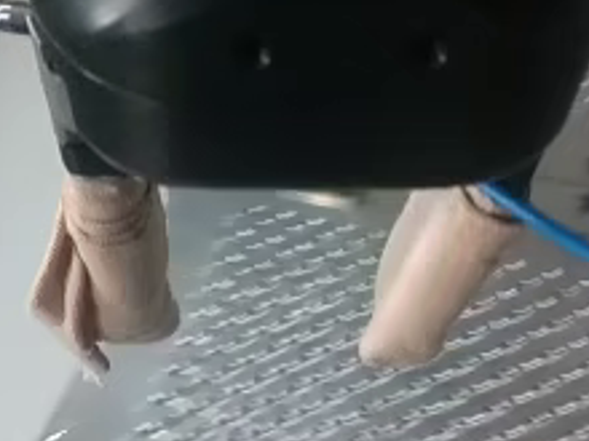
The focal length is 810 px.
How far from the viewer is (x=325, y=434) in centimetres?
42.6

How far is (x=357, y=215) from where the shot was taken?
516 mm

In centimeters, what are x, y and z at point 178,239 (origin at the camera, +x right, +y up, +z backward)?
(-7.5, -1.2, -52.3)

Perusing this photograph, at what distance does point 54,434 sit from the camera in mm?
449

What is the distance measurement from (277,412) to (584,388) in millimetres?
160

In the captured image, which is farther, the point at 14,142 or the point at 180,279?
the point at 14,142

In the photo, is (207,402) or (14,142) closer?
(207,402)

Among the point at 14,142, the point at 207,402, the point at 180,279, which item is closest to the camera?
the point at 207,402

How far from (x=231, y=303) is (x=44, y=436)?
133 millimetres

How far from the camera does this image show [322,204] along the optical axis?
0.524 metres

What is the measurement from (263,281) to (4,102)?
313mm

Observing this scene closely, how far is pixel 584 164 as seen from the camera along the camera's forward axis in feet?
1.694

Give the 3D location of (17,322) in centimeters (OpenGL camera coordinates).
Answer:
(-18.3, -6.7, -52.2)

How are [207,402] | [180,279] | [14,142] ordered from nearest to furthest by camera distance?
[207,402]
[180,279]
[14,142]

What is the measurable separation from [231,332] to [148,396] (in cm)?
6.1

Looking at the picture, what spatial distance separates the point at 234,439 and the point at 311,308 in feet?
0.302

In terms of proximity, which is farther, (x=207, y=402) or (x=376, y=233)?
(x=376, y=233)

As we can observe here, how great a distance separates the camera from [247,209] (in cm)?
53.1

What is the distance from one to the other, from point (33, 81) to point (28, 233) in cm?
16.8

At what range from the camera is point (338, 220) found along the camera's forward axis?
0.516 metres

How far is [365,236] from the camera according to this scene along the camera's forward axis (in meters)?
0.506

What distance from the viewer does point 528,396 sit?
43.1cm

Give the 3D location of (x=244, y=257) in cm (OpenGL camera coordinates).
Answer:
(-3.1, -2.3, -50.6)
